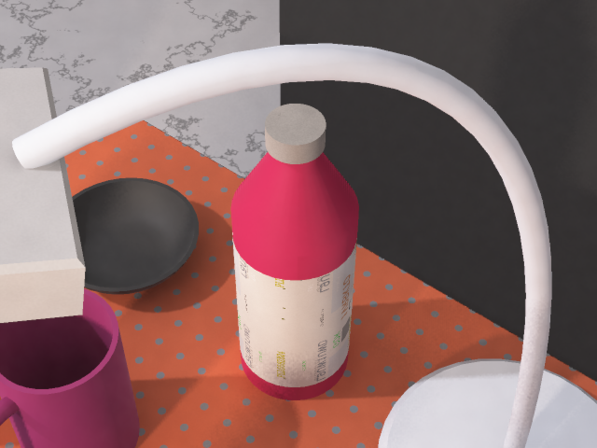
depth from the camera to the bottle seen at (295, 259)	52 cm
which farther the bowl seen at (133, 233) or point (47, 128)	the bowl seen at (133, 233)
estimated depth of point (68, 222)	29 cm
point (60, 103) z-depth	173 cm
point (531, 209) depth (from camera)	39 cm
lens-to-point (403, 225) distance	106 cm
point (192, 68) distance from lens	30 cm
